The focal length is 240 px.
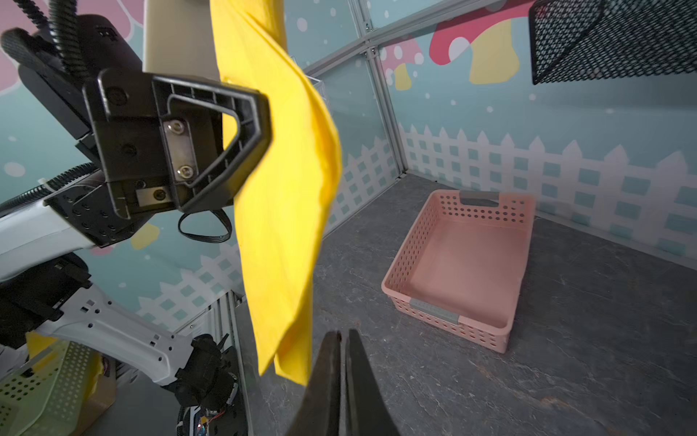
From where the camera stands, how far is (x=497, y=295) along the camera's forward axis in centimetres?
44.6

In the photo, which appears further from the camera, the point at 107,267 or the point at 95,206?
the point at 107,267

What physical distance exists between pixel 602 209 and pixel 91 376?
1224 millimetres

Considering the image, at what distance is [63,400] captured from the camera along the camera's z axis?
20.91 inches

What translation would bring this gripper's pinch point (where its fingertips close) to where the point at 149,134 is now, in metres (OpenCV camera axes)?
(-0.098, -0.086, 0.030)

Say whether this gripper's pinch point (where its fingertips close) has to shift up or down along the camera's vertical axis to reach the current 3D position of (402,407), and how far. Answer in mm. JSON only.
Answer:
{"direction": "down", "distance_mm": 244}

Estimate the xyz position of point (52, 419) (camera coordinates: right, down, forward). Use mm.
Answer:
(-589, 402, 495)

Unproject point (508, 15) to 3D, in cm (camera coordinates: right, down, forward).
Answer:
(29.7, -32.2, 43.4)

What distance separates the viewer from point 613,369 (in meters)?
0.33

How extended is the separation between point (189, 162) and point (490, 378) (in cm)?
46.9

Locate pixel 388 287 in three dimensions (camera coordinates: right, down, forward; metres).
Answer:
(0.089, 0.144, 0.477)

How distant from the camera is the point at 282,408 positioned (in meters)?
0.46

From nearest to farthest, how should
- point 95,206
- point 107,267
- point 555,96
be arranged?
point 95,206
point 555,96
point 107,267

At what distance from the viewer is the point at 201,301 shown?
0.75 meters

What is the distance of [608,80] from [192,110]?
56.5 cm

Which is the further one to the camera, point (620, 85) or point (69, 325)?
point (620, 85)

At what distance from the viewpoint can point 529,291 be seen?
43.5cm

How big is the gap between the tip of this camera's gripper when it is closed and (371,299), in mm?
484

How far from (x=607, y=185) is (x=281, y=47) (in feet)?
2.04

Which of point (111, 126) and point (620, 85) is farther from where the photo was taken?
point (620, 85)

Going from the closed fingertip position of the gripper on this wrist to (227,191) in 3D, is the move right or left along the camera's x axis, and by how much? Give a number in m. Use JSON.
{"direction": "left", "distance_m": 0.055}

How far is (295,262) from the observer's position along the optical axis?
0.07 m

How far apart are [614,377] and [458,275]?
23.4cm

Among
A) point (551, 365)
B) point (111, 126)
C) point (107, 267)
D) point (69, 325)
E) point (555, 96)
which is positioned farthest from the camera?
point (107, 267)

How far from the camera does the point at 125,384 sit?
2.119 feet

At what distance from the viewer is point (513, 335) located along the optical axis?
397 millimetres

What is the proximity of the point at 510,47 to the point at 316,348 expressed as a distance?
2.218 feet
